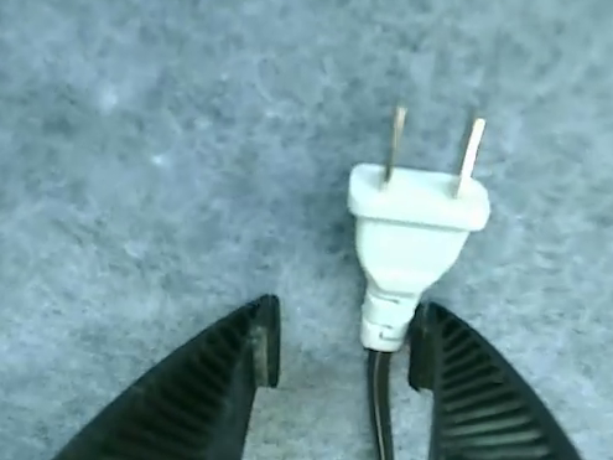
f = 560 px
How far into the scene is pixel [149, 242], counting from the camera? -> 4.0 in
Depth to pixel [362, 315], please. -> 4.2 in
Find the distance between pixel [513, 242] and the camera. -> 3.7 in
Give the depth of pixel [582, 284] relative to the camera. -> 3.9 in
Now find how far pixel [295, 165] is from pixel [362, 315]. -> 1.3 in
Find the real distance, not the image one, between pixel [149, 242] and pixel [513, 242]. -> 2.5 in
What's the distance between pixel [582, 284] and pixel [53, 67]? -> 3.7 in
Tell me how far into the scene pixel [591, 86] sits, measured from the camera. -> 3.1 in
